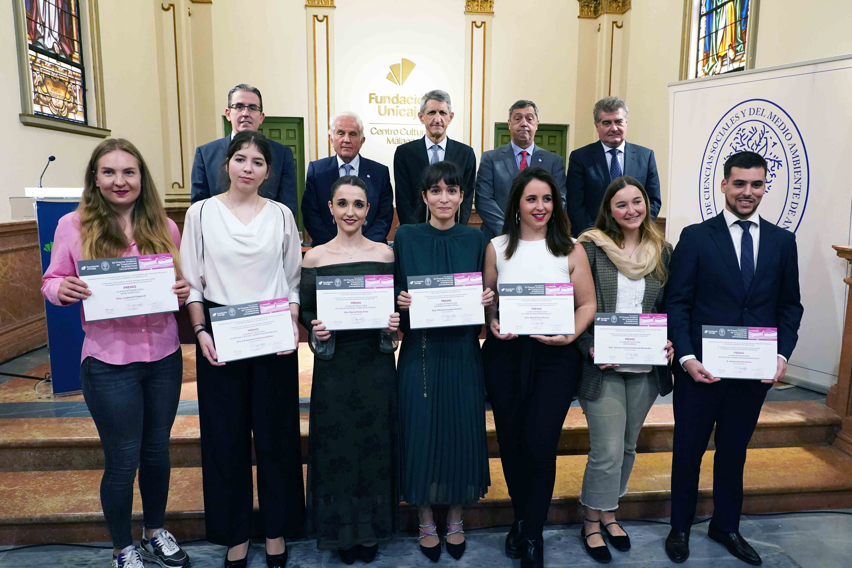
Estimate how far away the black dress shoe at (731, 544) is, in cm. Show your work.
Edges: (709, 524), (761, 563)
Actual size across the line of sight ~ 29.4 cm
Apparent size = sqrt((761 - 709)**2 + (563 - 524)**2) = 65 px
Focal length ~ 630 px
Distance = focal length * actual size / apparent size = 630 * 29.4 / 65 = 285.0 cm
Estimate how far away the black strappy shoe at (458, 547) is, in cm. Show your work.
Edges: (453, 523), (457, 559)
Actual size across the line of sight ~ 16.5 cm
Apparent size = sqrt((457 - 453)**2 + (559 - 523)**2) = 36 px
Distance = focal length * actual size / apparent size = 630 * 16.5 / 36 = 288.8 cm
